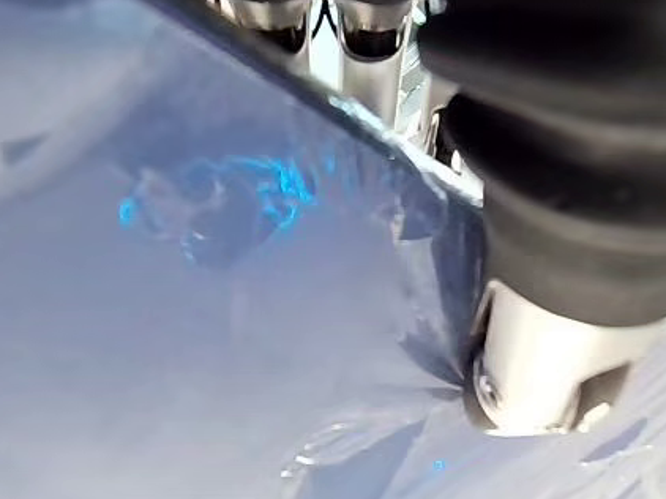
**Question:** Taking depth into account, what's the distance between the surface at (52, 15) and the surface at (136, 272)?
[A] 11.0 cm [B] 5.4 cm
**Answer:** B

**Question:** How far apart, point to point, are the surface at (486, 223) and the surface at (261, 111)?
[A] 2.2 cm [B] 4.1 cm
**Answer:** B

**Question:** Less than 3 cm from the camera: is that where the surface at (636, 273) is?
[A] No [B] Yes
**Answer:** A

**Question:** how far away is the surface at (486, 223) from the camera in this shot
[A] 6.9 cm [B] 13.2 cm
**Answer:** A

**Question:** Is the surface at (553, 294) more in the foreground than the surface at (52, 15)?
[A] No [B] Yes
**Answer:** B

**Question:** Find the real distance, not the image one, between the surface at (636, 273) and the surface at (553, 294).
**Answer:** 1.0 cm.

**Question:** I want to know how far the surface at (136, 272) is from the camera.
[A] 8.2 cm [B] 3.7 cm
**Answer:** A

